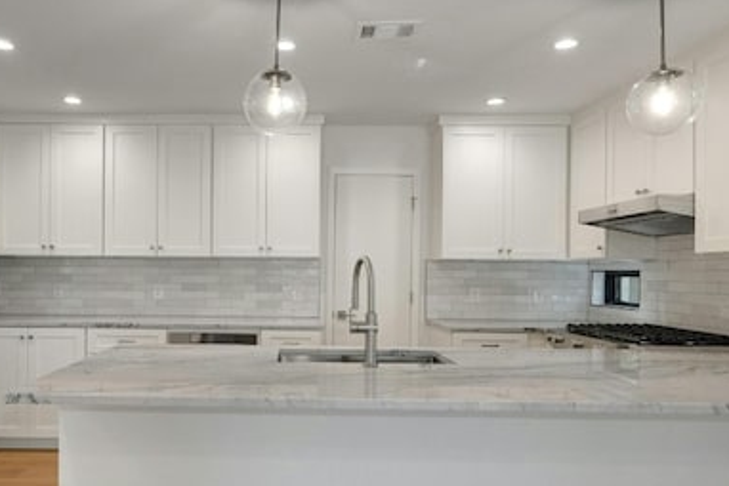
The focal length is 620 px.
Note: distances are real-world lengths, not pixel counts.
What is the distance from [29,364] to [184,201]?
158 cm

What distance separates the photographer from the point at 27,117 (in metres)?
4.38

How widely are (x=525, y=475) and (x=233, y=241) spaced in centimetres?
290

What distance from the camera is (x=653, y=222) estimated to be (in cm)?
385

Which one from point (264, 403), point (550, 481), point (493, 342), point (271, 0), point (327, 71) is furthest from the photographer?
point (493, 342)

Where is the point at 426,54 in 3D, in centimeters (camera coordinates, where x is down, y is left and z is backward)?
(-98, -30, -339)

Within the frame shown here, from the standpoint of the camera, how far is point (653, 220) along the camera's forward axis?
149 inches

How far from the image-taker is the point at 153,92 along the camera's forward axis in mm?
3934

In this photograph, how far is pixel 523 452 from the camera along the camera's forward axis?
218cm

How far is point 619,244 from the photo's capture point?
436 centimetres

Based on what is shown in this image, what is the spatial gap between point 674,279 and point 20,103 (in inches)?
176

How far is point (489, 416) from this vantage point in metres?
2.16

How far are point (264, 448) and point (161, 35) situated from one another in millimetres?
2054

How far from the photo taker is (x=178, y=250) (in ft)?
14.7

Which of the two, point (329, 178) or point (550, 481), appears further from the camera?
point (329, 178)

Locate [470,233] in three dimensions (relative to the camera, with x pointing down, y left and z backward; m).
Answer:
(-0.06, -0.75, -4.73)

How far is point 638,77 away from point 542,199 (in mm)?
1119

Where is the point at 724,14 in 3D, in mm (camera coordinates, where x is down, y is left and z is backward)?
(-1001, -1559, -3055)

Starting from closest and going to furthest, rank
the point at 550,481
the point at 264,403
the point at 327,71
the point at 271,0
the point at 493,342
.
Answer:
the point at 264,403 < the point at 550,481 < the point at 271,0 < the point at 327,71 < the point at 493,342

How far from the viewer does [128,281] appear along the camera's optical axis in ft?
15.5

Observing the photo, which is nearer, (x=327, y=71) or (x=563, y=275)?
(x=327, y=71)

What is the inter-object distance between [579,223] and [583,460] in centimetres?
263

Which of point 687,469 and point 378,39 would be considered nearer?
point 687,469
